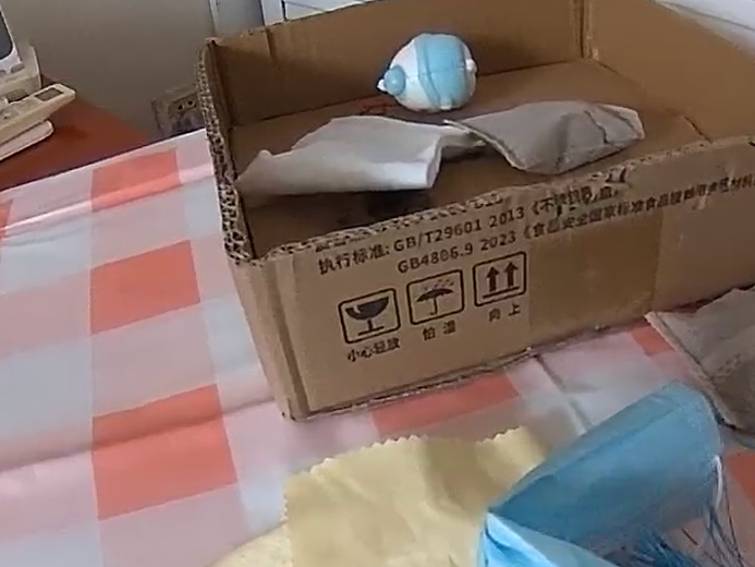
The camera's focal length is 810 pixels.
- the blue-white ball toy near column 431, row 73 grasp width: 4.7 cm
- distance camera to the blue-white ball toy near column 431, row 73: 41.0 cm
